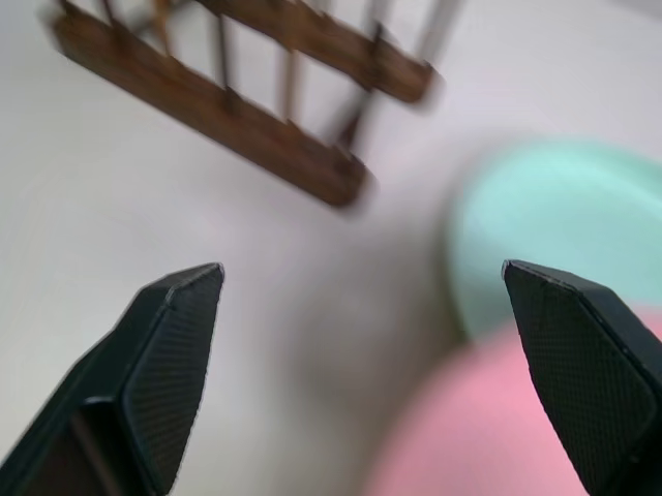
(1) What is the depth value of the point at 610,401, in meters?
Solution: 0.064 m.
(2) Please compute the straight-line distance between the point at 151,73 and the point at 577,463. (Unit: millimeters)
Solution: 264 mm.
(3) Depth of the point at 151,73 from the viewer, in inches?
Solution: 9.4 in.
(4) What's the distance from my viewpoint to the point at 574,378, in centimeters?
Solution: 7.3 cm.
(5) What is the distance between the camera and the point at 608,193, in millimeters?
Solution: 263 mm.
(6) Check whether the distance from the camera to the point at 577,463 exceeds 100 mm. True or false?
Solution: False.
